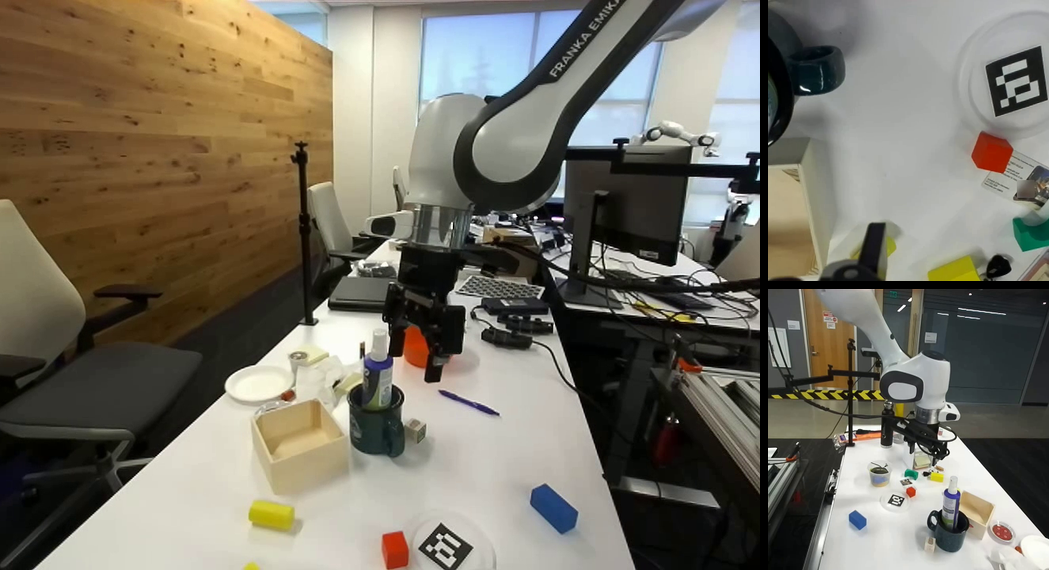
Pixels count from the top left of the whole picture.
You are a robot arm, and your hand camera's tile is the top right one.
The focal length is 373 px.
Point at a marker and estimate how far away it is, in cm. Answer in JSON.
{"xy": [1017, 81], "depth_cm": 37.0}
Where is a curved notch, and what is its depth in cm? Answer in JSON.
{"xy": [1027, 239], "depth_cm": 43.3}
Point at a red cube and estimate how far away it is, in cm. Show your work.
Position in the image: (992, 153)
Edge pixels: (973, 147), (1009, 160)
Apparent span = sqrt((1009 - 973)**2 + (160 - 147)**2) = 38 px
Real span ~ 3.9 cm
Depth = focal length * real span / apparent span = 373 * 3.9 / 38 = 38.3 cm
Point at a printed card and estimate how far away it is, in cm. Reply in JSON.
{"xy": [1004, 182], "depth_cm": 42.6}
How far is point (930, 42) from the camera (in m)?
0.345
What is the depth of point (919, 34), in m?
0.341
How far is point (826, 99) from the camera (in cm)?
36.3
